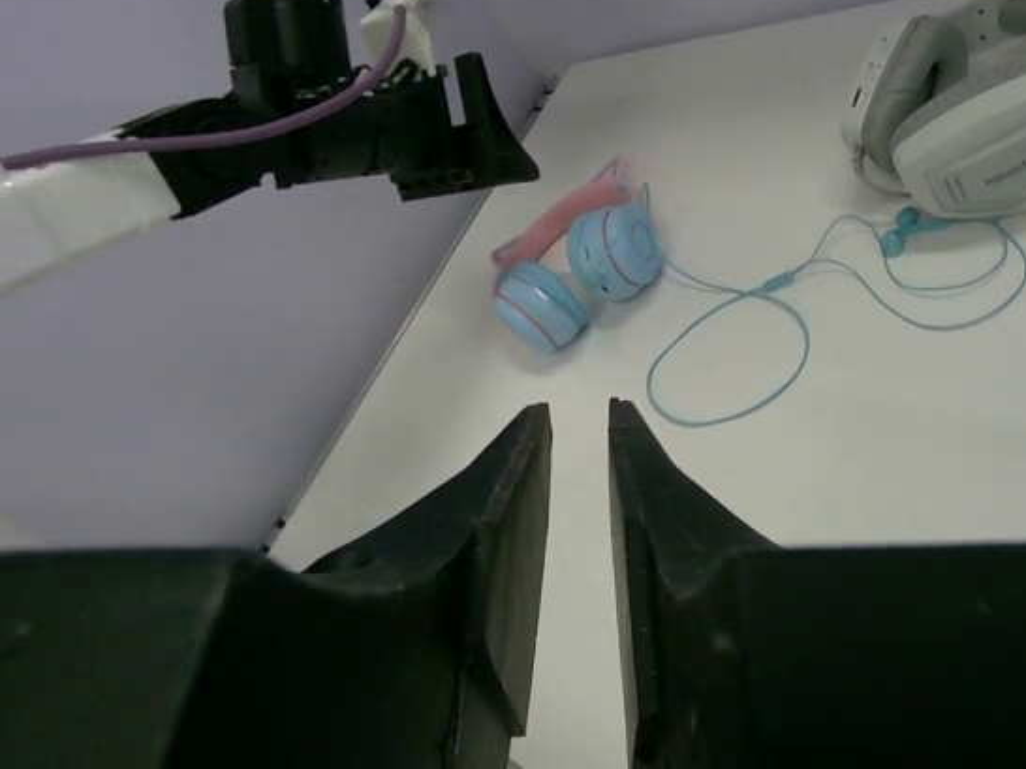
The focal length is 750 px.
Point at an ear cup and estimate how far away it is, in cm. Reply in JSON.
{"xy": [536, 303], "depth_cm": 61.6}
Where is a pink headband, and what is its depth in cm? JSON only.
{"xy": [607, 190], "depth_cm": 71.5}
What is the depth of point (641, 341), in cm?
61.4
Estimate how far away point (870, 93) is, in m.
0.504
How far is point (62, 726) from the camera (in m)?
0.029
